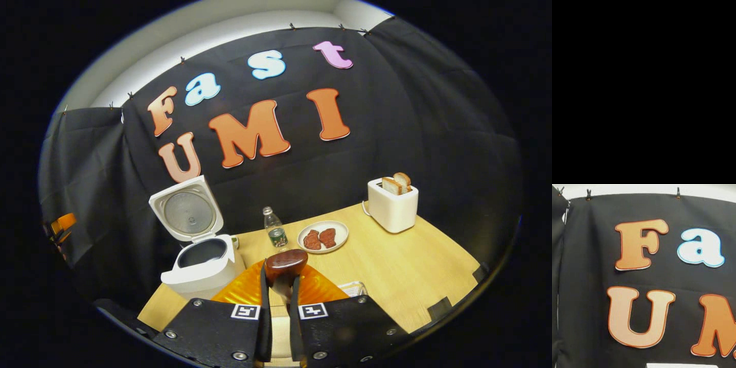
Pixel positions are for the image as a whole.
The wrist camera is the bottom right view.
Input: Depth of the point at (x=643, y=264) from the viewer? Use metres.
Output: 0.860 m
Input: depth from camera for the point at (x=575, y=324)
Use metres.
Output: 0.860 m
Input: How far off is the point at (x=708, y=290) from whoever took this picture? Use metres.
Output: 0.794 m
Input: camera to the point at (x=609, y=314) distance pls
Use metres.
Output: 0.836 m
